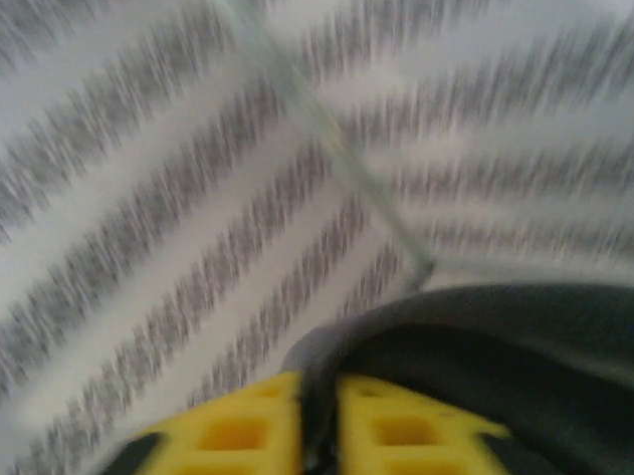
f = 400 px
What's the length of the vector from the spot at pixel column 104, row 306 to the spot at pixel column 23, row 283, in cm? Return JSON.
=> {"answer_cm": 9.8}
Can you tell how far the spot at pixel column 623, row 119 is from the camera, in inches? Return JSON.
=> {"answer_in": 16.0}
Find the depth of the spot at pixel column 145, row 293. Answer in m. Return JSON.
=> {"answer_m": 0.567}
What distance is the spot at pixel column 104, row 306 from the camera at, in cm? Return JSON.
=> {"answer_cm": 53.7}
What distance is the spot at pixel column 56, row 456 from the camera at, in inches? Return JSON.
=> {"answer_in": 20.0}
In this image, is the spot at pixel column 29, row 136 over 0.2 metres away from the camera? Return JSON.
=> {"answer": true}
